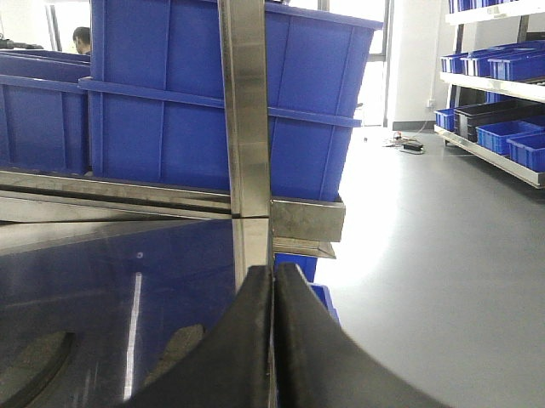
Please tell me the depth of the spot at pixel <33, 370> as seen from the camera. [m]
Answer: About 0.336 meters from the camera.
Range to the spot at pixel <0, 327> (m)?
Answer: 0.412 meters or so.
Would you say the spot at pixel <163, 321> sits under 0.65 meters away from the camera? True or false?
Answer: True.
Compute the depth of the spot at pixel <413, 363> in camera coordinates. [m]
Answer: Roughly 1.674 meters.
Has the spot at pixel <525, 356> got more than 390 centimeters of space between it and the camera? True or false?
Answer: False.
